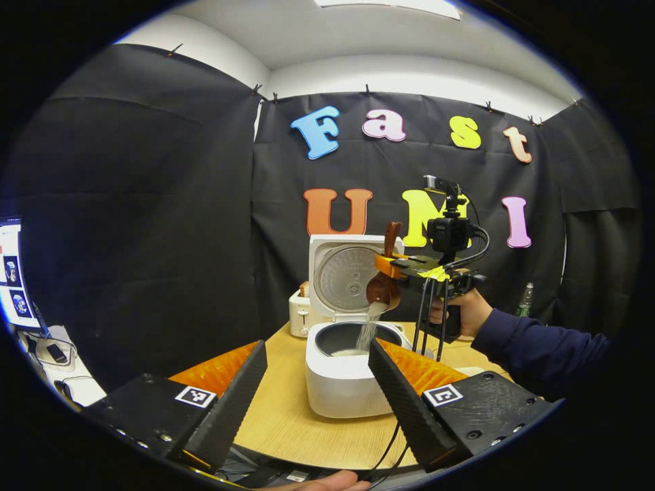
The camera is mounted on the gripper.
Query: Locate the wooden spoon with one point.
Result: (385, 286)
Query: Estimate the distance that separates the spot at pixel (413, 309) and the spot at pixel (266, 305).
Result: Approximately 28.3 in.
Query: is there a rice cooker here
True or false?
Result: True.
